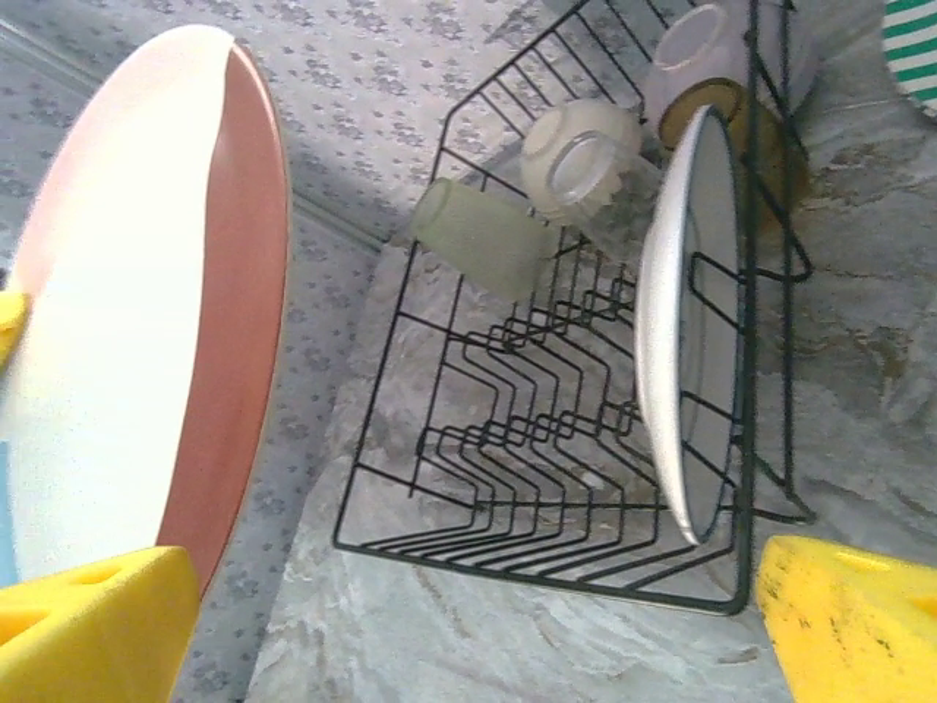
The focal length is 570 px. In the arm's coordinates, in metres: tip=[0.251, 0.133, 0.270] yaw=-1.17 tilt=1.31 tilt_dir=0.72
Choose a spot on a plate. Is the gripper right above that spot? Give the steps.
Plate: at (151, 262)
Going straight down, the gripper lands: right of the image
Error right in the image ~ -0.115 m
Error up in the image ~ 0.138 m
Image right, in the arm's axes = (cos(yaw), sin(yaw)) = (cos(-1.17), sin(-1.17)) = (0.390, -0.921)
Image up, in the arm's axes = (-sin(yaw), cos(yaw)) = (0.921, 0.390)
Move = error right * image right + error up * image up = -0.115 * (0.390, -0.921) + 0.138 * (0.921, 0.390) = (0.082, 0.160) m
Target = tip + move = (0.251, 0.133) + (0.082, 0.160) = (0.333, 0.293) m
Distance to move = sqrt(0.082**2 + 0.160**2) = 0.180 m
Lined up (within 0.02 m)? 0.180 >= 0.02, so no
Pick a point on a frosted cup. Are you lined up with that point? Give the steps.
Frosted cup: at (479, 233)
Going straight down, the gripper lands: right of the image
Error right in the image ~ -0.151 m
Error up in the image ~ 0.364 m
Image right, in the arm's axes = (cos(yaw), sin(yaw)) = (cos(-1.17), sin(-1.17)) = (0.390, -0.921)
Image up, in the arm's axes = (-sin(yaw), cos(yaw)) = (0.921, 0.390)
Move = error right * image right + error up * image up = -0.151 * (0.390, -0.921) + 0.364 * (0.921, 0.390) = (0.276, 0.281) m
Target = tip + move = (0.251, 0.133) + (0.276, 0.281) = (0.527, 0.414) m
Distance to move = sqrt(0.276**2 + 0.281**2) = 0.394 m
Lined up (within 0.02 m)? 0.394 >= 0.02, so no
